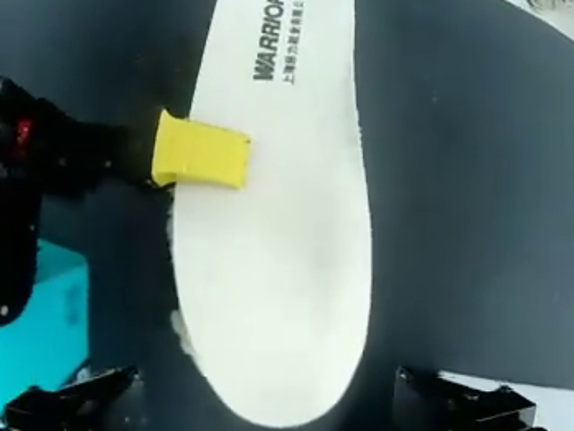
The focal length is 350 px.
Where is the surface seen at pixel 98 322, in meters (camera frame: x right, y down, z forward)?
(-0.210, 0.115, 0.334)

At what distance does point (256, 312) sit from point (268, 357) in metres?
0.020

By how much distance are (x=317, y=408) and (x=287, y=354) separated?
0.030 m

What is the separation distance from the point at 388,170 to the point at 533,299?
0.205 m

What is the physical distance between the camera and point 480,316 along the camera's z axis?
11.55 inches

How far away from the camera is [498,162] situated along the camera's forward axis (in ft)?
0.905

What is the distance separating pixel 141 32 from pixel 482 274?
1.322 ft

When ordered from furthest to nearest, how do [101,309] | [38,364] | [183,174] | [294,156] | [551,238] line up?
[101,309] > [551,238] > [38,364] > [294,156] > [183,174]

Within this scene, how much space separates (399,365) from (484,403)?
271 millimetres

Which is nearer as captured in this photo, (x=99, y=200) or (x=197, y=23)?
(x=197, y=23)

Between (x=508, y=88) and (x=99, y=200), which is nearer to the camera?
(x=508, y=88)

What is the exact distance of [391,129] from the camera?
283 millimetres

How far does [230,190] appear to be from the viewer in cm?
14.1

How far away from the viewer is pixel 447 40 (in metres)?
0.267

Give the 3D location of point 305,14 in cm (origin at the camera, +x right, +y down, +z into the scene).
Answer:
(1.0, -9.7, 14.7)

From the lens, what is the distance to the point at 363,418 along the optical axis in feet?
1.043

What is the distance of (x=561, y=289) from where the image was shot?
280mm

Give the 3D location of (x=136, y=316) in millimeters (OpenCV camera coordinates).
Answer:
(-157, 102, 328)

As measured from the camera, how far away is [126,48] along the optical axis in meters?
0.295

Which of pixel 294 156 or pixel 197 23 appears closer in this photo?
pixel 294 156

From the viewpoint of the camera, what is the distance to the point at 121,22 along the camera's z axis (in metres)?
0.292

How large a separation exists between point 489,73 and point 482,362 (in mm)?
284

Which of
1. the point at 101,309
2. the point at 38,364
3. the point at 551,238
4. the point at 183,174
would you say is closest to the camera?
the point at 183,174
